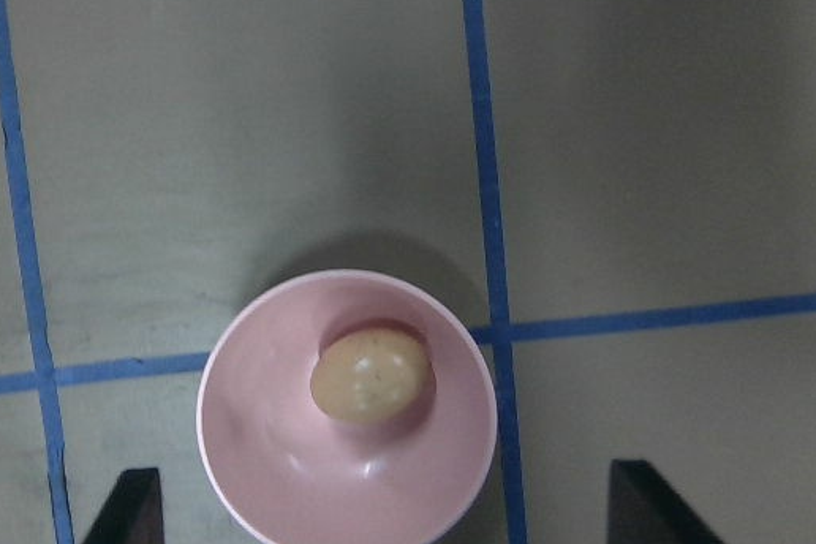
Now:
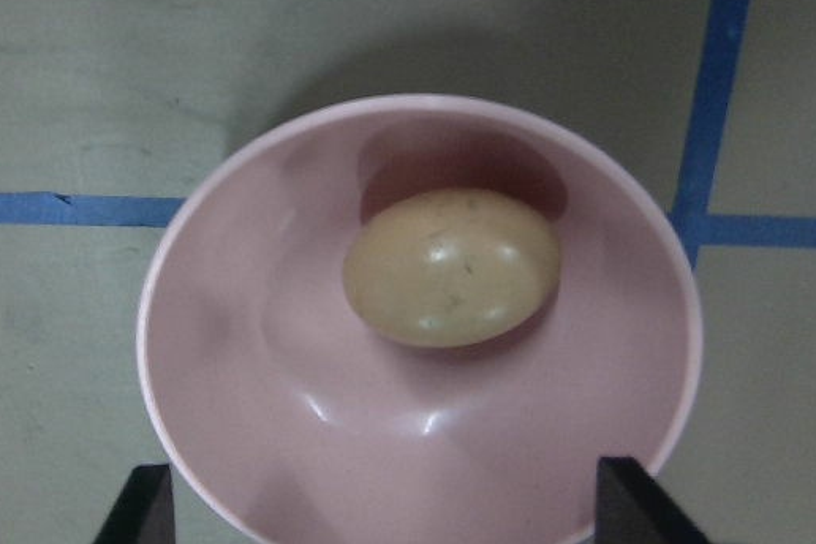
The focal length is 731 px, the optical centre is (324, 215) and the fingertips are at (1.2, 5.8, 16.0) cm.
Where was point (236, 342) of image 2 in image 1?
[250, 431]
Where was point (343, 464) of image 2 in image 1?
[319, 500]
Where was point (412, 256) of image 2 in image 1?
[347, 371]
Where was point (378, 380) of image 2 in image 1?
[336, 449]
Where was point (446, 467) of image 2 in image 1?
[378, 493]
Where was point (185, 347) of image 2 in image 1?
[221, 433]
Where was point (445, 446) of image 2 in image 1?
[376, 482]
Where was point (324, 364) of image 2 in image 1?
[303, 442]
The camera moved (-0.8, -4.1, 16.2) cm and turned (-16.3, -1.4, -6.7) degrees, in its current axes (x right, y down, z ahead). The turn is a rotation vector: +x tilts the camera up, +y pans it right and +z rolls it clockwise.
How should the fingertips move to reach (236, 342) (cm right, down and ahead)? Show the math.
In image 1: (250, 431)
Lens distortion: small
With the camera's turn undone = (250, 431) rotated by (16.3, 1.4, 6.7) degrees = (259, 209)
Parallax in y = 209 - 342 = -133 px
Pixels from centre = 209 - 215 = -6 px
Depth = (focal length × move down - pixels from centre × move ahead) / parallax = (731 × (-4.1) - (-6) × 16.2) / (-133) = (-2997.1 - (-97.2)) / (-133) = -2899.9 / (-133) = 21.8 cm
Right of the camera = (x - centre x) × depth / focal length = (236 - 324) × 21.8 / 731 = -2.6 cm
Down from the camera = (y - centre y) × depth / focal length = (342 - 215) × 21.8 / 731 = 3.8 cm
From the fingertips = (right, down, depth) - fingertips = (-2.6, 3.8, 21.8) - (1.2, 5.8, 16.0) = (-3.8, -2.0, 5.8) cm
Would closing now pinch that exact spot? no
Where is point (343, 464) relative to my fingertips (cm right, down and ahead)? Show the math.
In image 1: (319, 500)
Lens distortion: small
With the camera's turn undone = (319, 500) rotated by (16.3, 1.4, 6.7) degrees = (317, 278)
Parallax in y = 278 - 464 = -186 px
Pixels from centre = 278 - 215 = 63 px
Depth = (focal length × move down - pixels from centre × move ahead) / parallax = (731 × (-4.1) - 63 × 16.2) / (-186) = (-2997.1 - 1020.6) / (-186) = -4017.7 / (-186) = 21.6 cm
Right of the camera = (x - centre x) × depth / focal length = (343 - 324) × 21.6 / 731 = 0.6 cm
Down from the camera = (y - centre y) × depth / focal length = (464 - 215) × 21.6 / 731 = 7.4 cm
From the fingertips = (right, down, depth) - fingertips = (0.6, 7.4, 21.6) - (1.2, 5.8, 16.0) = (-0.6, 1.6, 5.6) cm
Would closing now pinch that exact spot? no
